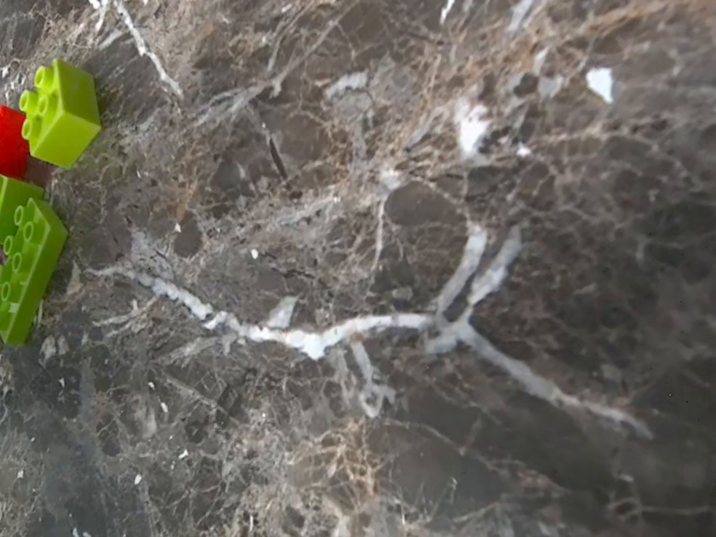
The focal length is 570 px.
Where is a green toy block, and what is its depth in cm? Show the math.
Pixel: (60, 107)
Endpoints: (24, 120), (98, 108)
Apparent span = √((98 - 24)² + (120 - 108)²) = 75 px
Physical span ≈ 3.5 cm
Distance from the camera = focal length · physical span / apparent span = 570 · 3.5 / 75 = 26.6 cm
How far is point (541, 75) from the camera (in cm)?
13.6
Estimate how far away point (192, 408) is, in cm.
20.5
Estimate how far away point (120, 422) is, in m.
0.232
